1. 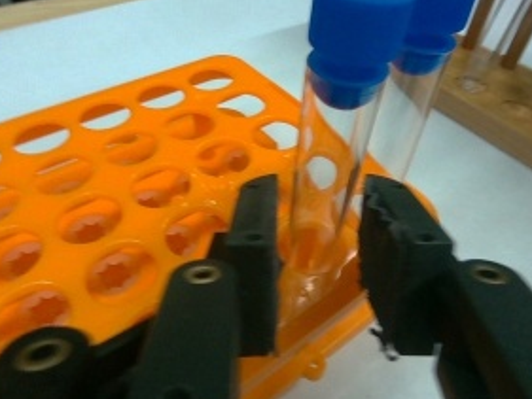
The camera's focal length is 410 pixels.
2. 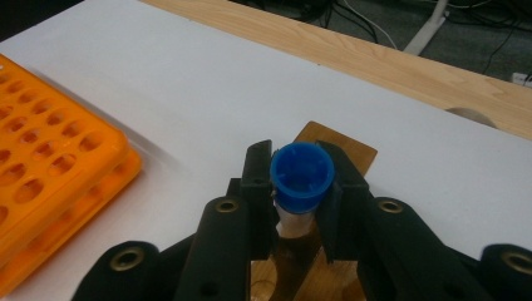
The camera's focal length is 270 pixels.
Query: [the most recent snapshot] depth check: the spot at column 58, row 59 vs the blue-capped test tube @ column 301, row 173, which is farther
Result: The spot at column 58, row 59
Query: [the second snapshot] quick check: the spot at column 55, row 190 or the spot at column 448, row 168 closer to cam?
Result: The spot at column 55, row 190
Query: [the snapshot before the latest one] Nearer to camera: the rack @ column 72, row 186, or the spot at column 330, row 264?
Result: The spot at column 330, row 264
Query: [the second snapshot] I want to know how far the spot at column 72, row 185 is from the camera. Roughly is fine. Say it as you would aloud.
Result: Seventeen centimetres
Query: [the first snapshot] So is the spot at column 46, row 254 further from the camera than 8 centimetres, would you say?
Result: Yes
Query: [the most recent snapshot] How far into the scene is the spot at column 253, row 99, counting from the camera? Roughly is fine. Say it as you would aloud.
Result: Twenty-seven centimetres
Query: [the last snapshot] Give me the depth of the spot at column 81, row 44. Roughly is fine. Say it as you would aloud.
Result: Thirty-six centimetres
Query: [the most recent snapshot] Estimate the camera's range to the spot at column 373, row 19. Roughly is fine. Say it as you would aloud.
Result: One hundred forty-seven centimetres
